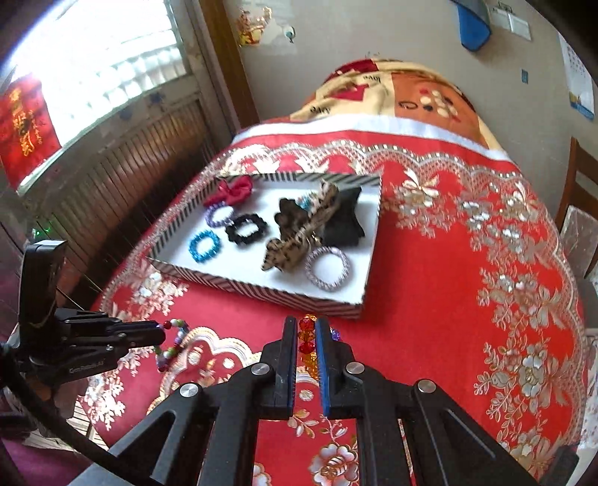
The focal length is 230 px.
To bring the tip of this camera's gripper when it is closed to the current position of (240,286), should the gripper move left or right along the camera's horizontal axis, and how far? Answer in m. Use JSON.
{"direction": "left", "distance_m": 0.068}

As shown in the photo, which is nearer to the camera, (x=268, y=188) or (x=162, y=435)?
(x=162, y=435)

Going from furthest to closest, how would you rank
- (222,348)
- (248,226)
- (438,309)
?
(248,226) → (222,348) → (438,309)

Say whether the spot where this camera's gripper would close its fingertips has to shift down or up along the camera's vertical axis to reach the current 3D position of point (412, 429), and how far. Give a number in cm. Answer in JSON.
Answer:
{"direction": "down", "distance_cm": 1.9}

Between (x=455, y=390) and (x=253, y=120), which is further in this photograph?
(x=253, y=120)

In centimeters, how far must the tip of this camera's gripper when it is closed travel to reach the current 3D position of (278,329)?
11.8

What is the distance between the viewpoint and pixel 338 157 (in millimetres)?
414

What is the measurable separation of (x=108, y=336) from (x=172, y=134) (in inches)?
25.35

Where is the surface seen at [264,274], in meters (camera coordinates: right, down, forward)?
(-0.046, 0.011, 0.288)

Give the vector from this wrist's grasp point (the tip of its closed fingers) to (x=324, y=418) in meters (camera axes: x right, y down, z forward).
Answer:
(0.020, 0.101, 0.045)

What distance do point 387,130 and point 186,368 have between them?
0.537 meters

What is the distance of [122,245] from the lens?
48.1 centimetres

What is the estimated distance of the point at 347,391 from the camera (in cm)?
7.2

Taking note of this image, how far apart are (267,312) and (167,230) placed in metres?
0.241

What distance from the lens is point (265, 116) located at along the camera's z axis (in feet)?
2.634

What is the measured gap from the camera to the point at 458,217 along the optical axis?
29.1 centimetres

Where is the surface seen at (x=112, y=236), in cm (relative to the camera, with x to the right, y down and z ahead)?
(-48.9, -7.6, 44.7)

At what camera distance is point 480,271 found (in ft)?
0.750

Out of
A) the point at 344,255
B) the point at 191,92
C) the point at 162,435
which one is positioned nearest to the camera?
the point at 162,435

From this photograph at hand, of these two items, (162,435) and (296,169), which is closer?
(162,435)

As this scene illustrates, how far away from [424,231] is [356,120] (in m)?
0.307

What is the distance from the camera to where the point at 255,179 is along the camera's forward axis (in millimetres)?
407

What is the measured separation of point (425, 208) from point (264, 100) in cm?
78.8

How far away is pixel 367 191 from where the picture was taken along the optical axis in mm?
349

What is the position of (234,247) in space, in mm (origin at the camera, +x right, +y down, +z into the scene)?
(-99, -27, 333)

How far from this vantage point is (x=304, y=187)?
1.269 feet

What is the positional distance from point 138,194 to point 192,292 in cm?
42.7
